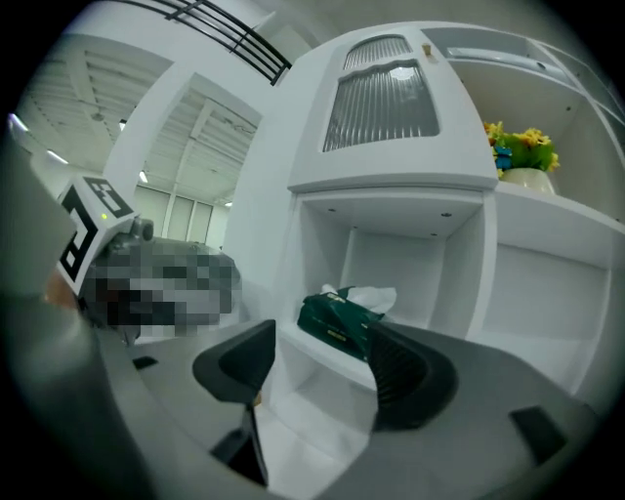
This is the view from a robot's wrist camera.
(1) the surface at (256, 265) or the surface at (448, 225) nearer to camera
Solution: the surface at (448, 225)
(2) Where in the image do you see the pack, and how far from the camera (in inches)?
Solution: (335, 323), 8.3 inches
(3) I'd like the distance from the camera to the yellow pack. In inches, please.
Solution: can't see any yellow pack
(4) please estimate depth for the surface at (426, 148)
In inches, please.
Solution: 5.0 inches
